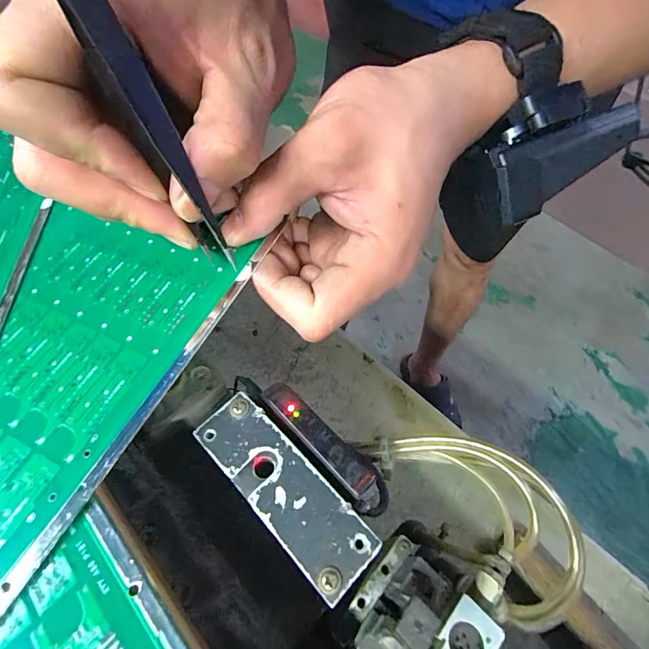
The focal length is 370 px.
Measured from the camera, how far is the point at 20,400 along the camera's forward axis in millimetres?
131

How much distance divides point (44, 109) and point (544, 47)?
0.20 meters

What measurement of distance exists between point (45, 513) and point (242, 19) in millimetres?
173

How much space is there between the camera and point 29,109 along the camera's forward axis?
98 mm

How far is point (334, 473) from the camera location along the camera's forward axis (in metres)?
0.14

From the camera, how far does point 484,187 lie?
0.18 m

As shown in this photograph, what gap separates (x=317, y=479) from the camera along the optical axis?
139 mm

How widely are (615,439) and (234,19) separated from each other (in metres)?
1.24

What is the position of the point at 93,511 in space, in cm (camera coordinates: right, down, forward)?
(-7.3, 5.9, 11.6)

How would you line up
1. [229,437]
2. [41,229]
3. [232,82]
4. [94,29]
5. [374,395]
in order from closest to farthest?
[94,29], [232,82], [229,437], [41,229], [374,395]

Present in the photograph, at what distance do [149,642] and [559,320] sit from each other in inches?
55.10

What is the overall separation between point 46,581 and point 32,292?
10.9cm

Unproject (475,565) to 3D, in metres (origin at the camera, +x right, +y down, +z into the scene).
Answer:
(0.067, 0.106, 0.162)

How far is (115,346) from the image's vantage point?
0.465 feet

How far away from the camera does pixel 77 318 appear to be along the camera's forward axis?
148mm

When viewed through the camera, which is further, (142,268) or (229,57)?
(142,268)

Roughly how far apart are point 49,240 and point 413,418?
0.919 ft

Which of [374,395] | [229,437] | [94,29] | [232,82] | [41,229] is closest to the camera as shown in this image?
[94,29]

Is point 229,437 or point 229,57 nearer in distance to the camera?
point 229,57

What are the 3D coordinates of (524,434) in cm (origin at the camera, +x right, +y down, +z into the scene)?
(52.9, 29.0, 97.4)

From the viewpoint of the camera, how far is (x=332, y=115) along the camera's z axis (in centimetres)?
13.9

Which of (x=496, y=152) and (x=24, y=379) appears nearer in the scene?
(x=24, y=379)

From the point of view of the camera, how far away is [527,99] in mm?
162
